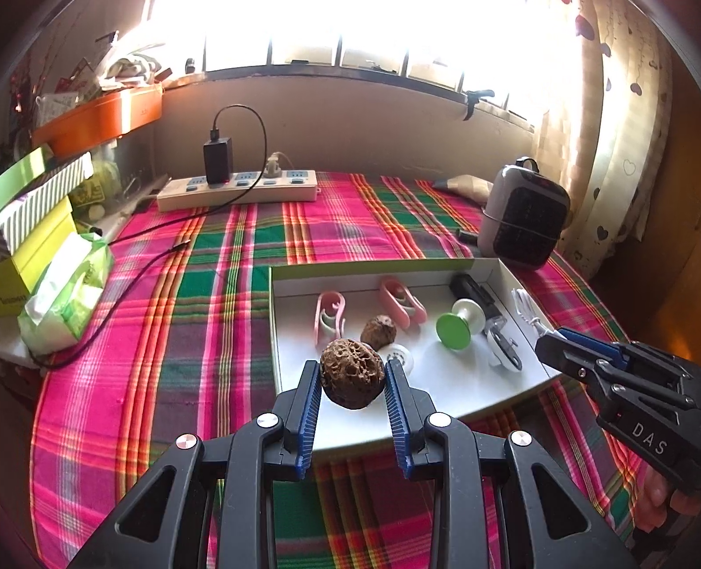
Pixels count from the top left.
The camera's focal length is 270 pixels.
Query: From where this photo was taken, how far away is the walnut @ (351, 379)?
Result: 3.9 in
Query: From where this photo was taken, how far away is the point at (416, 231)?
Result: 13.9 in
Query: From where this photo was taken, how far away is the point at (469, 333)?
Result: 7.7 in
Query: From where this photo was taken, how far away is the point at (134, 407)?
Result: 5.4 in
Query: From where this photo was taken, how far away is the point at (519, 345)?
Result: 8.9 in
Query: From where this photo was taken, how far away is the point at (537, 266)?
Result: 12.3 in
